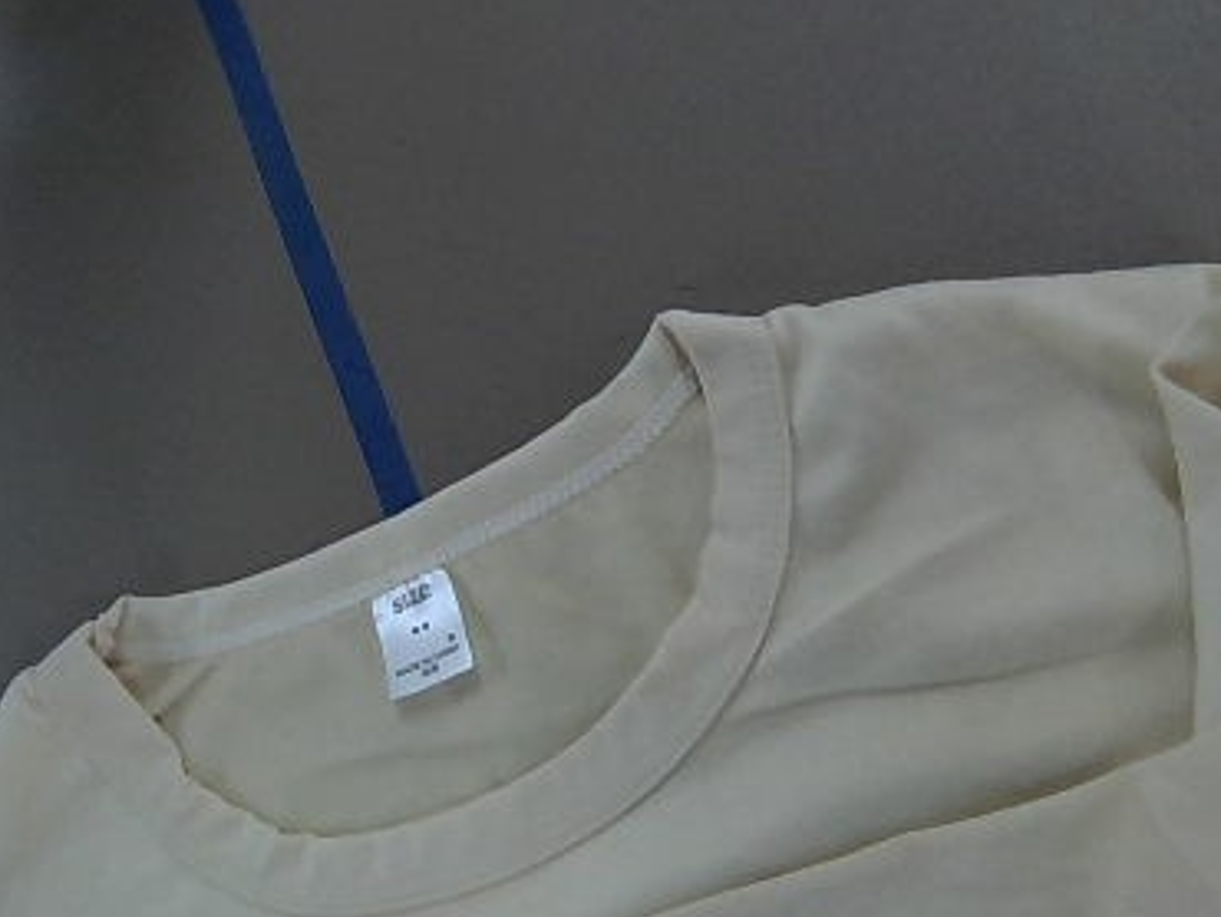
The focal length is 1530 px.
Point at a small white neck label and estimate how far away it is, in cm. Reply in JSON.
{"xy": [417, 615], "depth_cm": 34.1}
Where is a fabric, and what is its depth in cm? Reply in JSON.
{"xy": [909, 822], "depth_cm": 29.3}
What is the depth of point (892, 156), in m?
0.316
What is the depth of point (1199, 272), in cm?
28.1
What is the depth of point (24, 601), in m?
0.391
